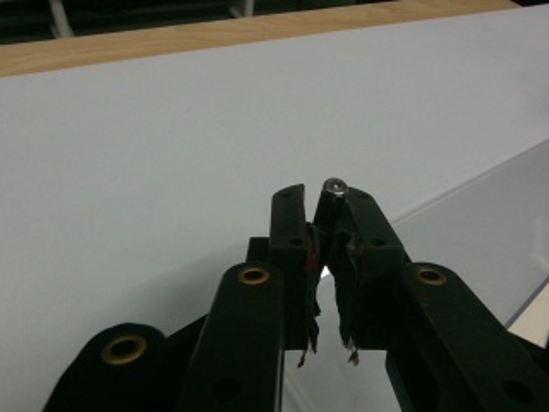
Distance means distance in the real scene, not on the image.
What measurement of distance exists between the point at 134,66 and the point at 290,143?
0.113m

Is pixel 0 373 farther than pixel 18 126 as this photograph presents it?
No

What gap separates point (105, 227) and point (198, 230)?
0.037 meters

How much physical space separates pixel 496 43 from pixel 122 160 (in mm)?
354

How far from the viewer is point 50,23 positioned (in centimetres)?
142.7

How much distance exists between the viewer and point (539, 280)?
0.542ft

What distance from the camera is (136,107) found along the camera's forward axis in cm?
20.7

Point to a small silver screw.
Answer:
[335,186]

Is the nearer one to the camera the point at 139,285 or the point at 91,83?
the point at 139,285

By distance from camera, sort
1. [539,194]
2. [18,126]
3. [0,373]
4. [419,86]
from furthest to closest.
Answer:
[419,86]
[539,194]
[18,126]
[0,373]

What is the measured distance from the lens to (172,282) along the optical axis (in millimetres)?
141

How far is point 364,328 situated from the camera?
0.080 m

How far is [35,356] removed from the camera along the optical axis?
0.387 feet

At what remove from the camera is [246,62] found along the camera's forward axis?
0.255 meters

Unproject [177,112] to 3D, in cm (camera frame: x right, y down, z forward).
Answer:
(-5.4, -5.2, 20.9)

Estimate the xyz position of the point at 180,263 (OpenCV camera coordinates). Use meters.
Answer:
(-0.037, 0.023, 0.147)

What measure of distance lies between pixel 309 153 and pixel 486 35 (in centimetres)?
27.8

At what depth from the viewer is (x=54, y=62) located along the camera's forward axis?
0.829ft
